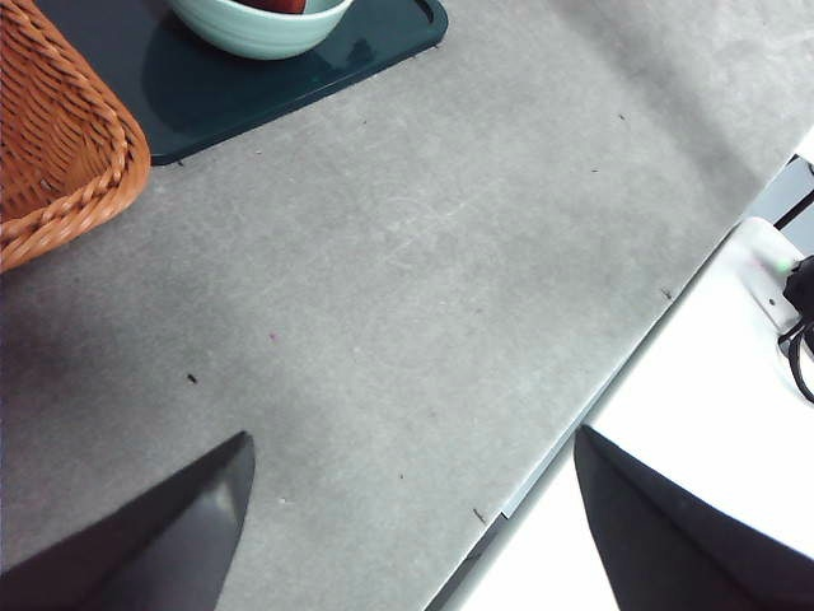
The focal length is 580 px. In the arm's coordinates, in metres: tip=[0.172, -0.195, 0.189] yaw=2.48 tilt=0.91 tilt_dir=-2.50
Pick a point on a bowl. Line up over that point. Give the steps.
Bowl: pixel (261, 23)
Where the gripper would land: (303, 544)
Error right in the image ≈ -0.055 m
Error up in the image ≈ 0.247 m
Image right, in the arm's axes = (cos(yaw), sin(yaw)) = (cos(2.48), sin(2.48)) = (-0.789, 0.614)
Image up, in the arm's axes = (-sin(yaw), cos(yaw)) = (-0.614, -0.789)
Move = error right × image right + error up × image up = -0.055 × (-0.789, 0.614) + 0.247 × (-0.614, -0.789) = (-0.108, -0.229) m
Target = tip + move = (0.172, -0.195) + (-0.108, -0.229) = (0.064, -0.424) m
Distance to move = √((-0.108)² + (-0.229)²) = 0.253 m
Lined up to begin with (within 0.02 m)? 0.253 ≥ 0.02, so no
